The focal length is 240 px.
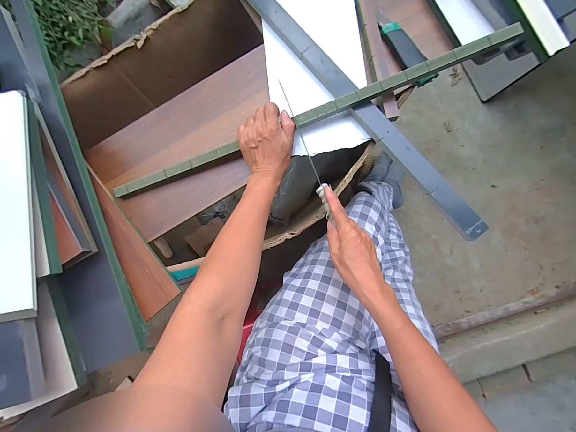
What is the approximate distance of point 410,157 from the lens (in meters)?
0.381

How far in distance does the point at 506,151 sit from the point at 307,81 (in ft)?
3.560

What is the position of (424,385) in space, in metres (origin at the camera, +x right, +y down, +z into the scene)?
(0.156, 0.194, 0.278)

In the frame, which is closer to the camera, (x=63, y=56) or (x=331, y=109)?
(x=331, y=109)

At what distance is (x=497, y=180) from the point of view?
969 mm

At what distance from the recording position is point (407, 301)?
483mm

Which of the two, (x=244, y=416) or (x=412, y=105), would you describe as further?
(x=412, y=105)

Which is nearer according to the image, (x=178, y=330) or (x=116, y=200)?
(x=178, y=330)

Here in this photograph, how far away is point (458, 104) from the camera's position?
102.9 cm

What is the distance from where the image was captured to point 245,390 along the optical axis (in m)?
0.327

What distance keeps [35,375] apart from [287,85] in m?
0.558

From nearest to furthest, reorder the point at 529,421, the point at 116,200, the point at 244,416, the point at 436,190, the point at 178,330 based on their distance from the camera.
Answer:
the point at 178,330, the point at 244,416, the point at 436,190, the point at 116,200, the point at 529,421

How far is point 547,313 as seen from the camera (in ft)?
2.879

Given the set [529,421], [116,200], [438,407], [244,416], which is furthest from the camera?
[529,421]

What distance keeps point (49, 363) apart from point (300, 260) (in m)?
0.403

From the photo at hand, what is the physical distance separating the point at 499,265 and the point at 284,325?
0.971 meters

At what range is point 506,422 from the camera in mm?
1025

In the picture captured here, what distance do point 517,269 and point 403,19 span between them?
97.4 centimetres

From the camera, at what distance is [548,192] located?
955mm

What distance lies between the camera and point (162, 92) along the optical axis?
1.873ft

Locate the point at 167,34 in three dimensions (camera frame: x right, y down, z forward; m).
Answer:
(-0.246, -0.367, 0.496)

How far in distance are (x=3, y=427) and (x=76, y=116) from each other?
92.4cm

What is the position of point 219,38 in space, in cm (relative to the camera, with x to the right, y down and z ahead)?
(-15.5, -40.3, 55.4)
